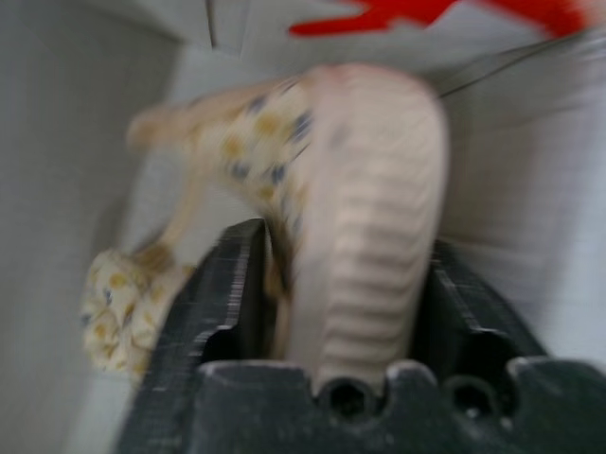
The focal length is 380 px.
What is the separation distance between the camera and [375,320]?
0.067 metres

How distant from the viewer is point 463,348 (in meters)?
0.061

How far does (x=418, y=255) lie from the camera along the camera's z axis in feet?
0.222

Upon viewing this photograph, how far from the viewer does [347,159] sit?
0.065m

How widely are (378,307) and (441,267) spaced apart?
0.049 ft

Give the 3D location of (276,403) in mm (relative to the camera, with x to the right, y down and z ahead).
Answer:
(-4, 26, 56)

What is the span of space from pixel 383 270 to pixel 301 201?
19 millimetres

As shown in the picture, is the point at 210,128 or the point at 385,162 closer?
the point at 385,162

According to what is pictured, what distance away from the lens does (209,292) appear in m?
0.067

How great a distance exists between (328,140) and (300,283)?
0.026m

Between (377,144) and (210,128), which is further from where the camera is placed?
(210,128)

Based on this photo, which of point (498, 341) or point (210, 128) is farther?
point (210, 128)

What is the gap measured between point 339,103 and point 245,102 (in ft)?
0.090

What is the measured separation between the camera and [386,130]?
66 mm

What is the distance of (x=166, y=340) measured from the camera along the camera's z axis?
0.203ft

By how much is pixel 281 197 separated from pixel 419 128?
29mm

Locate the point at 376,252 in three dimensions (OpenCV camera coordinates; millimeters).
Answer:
(13, 4, 65)

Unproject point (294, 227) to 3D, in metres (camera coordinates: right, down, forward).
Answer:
(-0.001, 0.000, 0.069)

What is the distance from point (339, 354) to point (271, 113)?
0.050m

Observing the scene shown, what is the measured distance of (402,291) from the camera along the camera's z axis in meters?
0.067

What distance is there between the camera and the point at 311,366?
6.8 cm
